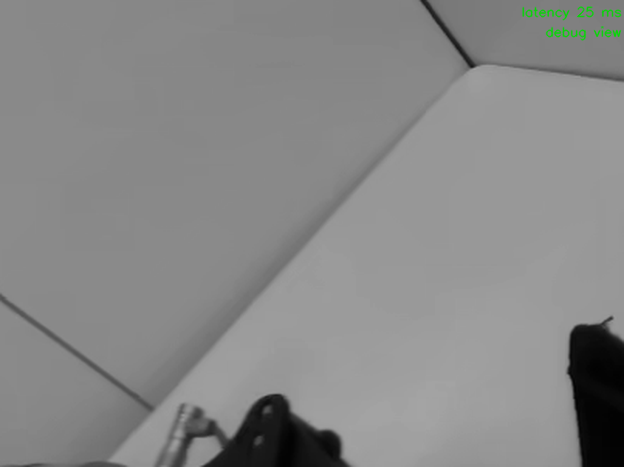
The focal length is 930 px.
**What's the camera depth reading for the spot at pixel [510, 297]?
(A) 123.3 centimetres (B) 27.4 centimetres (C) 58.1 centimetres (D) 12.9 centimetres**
C

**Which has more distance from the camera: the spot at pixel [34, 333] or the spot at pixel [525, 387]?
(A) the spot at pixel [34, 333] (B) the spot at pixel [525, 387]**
A

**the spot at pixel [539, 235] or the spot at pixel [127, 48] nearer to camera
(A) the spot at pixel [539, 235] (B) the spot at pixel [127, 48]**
A

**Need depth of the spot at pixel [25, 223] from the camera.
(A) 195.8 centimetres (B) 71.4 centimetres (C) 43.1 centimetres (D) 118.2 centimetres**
B

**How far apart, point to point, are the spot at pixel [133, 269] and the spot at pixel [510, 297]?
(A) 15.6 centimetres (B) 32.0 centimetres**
B

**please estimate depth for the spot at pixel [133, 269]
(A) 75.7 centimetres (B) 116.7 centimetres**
A

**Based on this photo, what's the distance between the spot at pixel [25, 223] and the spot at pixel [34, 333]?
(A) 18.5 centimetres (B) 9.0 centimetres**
B

